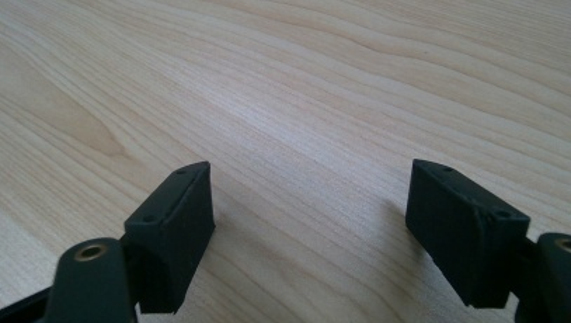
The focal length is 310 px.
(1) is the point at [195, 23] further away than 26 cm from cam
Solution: No
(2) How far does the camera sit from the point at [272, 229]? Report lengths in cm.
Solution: The camera sees the point at [272, 229] at a depth of 10.5 cm.
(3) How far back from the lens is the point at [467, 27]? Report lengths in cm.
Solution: From the lens, the point at [467, 27] is about 15.8 cm away.
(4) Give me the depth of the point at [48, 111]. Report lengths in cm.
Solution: The camera sees the point at [48, 111] at a depth of 13.0 cm.
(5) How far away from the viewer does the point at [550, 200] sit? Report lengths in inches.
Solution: The point at [550, 200] lies at roughly 4.3 in from the camera.
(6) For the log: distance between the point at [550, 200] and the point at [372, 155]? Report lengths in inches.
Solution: The vector from the point at [550, 200] to the point at [372, 155] has a length of 2.6 in.
